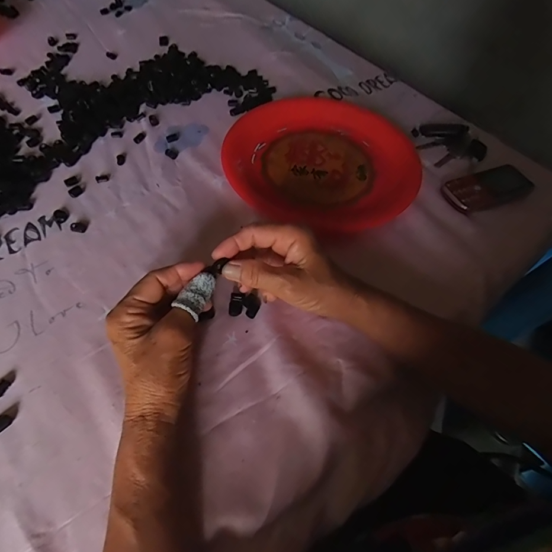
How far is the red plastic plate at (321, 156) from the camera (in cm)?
50.3
